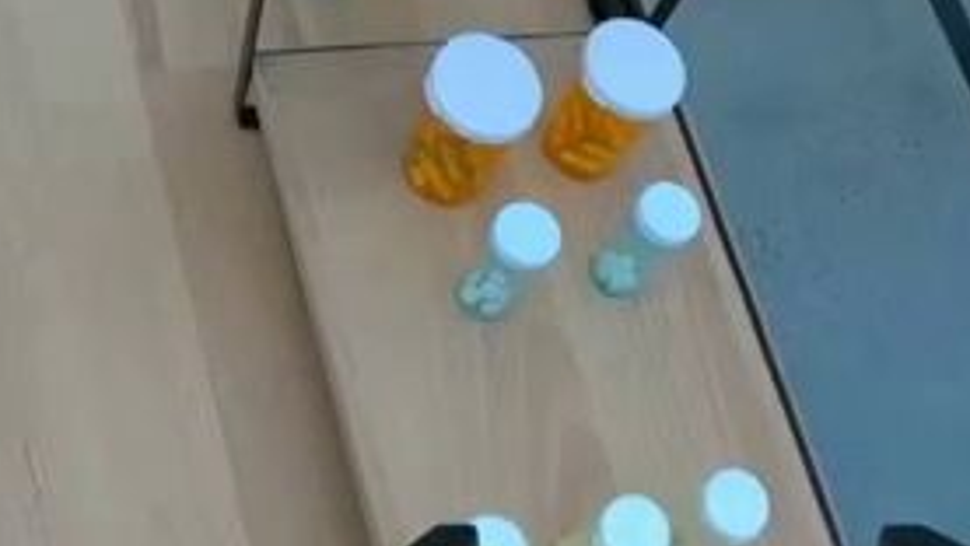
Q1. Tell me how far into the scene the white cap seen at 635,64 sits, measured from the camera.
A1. 46.9 cm

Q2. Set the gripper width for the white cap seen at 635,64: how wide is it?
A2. 4.4 cm

